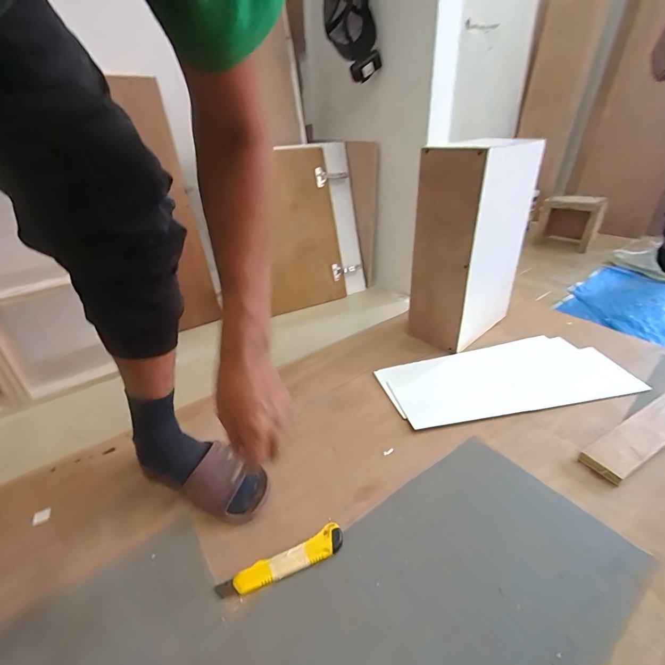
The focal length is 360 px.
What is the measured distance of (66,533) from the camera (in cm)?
52.0

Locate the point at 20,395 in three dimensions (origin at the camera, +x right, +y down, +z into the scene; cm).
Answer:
(-75.9, 15.2, 87.9)

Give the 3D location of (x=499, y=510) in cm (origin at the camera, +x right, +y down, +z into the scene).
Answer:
(24.2, 25.9, 52.5)

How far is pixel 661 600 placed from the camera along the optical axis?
0.412 meters

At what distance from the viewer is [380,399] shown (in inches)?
29.28

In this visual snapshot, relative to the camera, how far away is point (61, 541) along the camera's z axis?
1.669ft

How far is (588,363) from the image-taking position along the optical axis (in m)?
0.787

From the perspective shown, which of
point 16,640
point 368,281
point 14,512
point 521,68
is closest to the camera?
point 16,640

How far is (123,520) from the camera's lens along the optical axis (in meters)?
0.536

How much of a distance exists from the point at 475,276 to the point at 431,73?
1.915ft

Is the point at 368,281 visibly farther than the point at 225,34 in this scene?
Yes

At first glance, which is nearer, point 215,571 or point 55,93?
point 55,93

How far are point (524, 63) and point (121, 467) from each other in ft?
7.849

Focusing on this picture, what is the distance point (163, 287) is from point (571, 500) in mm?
637

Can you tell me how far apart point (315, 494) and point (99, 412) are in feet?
2.639

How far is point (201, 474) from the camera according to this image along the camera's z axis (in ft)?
1.867

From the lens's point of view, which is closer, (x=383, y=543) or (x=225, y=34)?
(x=225, y=34)

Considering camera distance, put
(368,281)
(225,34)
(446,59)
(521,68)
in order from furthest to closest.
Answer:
(521,68) → (368,281) → (446,59) → (225,34)

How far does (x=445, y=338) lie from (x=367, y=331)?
419 millimetres

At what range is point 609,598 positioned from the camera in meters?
0.419

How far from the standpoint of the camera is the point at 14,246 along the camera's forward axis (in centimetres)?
82.2

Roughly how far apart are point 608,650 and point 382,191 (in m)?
1.258

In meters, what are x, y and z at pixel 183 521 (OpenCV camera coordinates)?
(-0.217, 0.275, 0.527)
